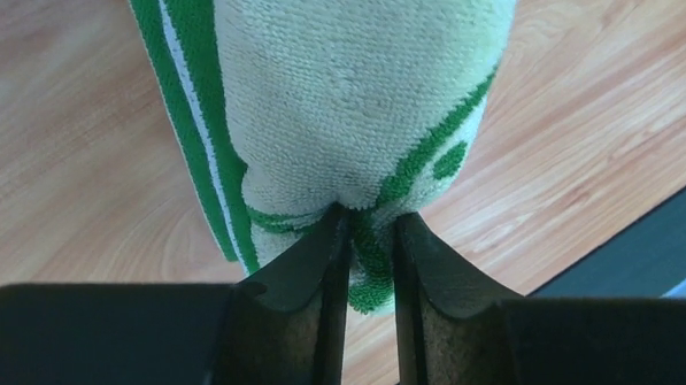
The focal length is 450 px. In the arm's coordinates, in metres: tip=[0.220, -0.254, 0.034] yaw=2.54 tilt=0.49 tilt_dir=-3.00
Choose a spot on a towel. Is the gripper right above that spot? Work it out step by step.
Towel: at (325, 44)
Where the gripper would land: (345, 163)
Offset right in the picture ≈ -0.018 m
Offset up in the picture ≈ 0.065 m
Picture right, in the arm's axes = (cos(yaw), sin(yaw)) = (cos(2.54), sin(2.54)) = (-0.824, 0.566)
Picture up, in the arm's axes = (-sin(yaw), cos(yaw)) = (-0.566, -0.824)
Move = offset right × picture right + offset up × picture up = -0.018 × (-0.824, 0.566) + 0.065 × (-0.566, -0.824) = (-0.022, -0.064) m
Goal = tip + move = (0.220, -0.254) + (-0.022, -0.064) = (0.198, -0.318) m
Length of the move = √((-0.022)² + (-0.064)²) = 0.068 m
Lined up (within 0.02 m)? 0.068 ≥ 0.02, so no
